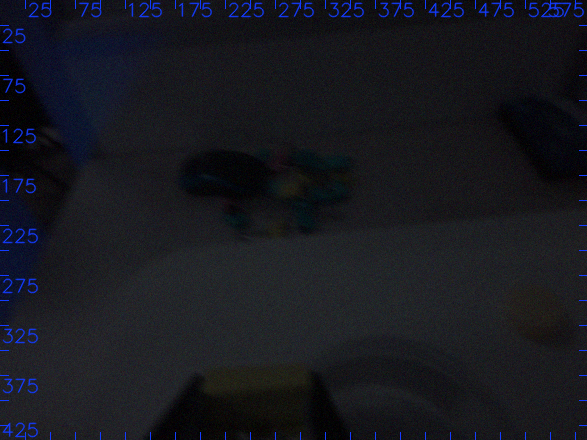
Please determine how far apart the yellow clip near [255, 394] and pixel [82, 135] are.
50.7cm
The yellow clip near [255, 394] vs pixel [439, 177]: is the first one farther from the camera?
no
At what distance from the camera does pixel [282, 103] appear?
49.6cm
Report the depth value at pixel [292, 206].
43.3cm
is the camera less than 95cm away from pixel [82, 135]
yes
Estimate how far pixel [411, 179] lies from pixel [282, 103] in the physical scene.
17.6cm
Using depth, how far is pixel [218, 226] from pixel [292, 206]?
7.9cm
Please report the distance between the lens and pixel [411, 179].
46.0cm
